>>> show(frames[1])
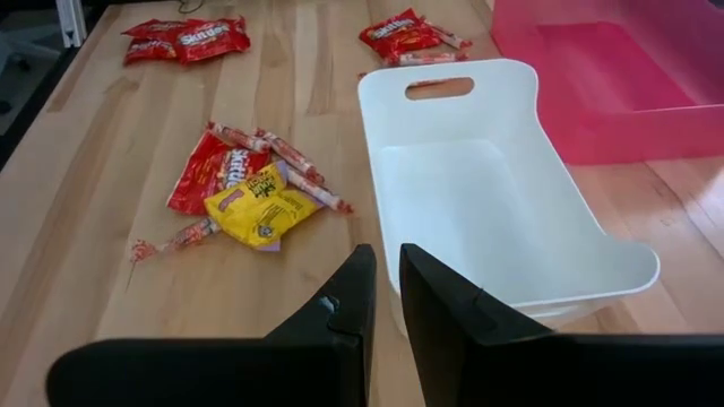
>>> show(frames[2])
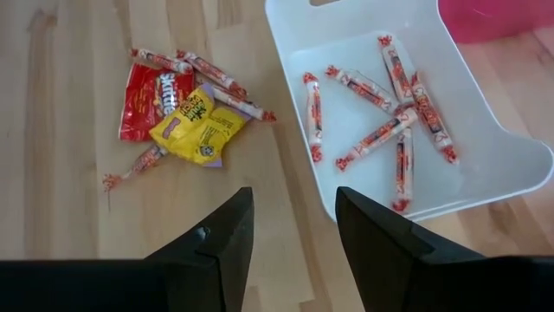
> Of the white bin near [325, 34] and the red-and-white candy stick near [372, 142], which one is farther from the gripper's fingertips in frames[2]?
The white bin
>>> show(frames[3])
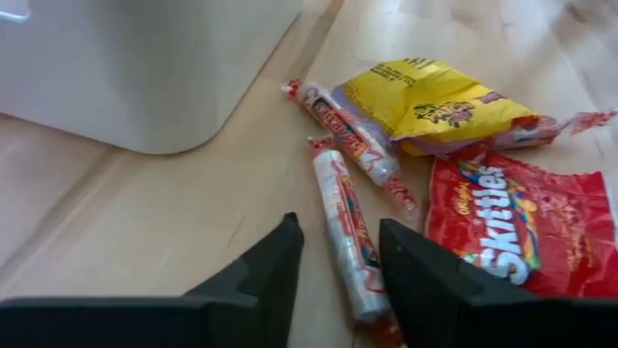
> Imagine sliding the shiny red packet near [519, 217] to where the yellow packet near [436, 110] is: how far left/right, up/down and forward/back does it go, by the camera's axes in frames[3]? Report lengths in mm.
Left 27 millimeters / up 43 millimeters / forward 11 millimeters
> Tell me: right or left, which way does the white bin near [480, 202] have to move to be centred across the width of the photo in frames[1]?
Left
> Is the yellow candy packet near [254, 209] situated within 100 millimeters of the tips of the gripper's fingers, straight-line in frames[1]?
Nope
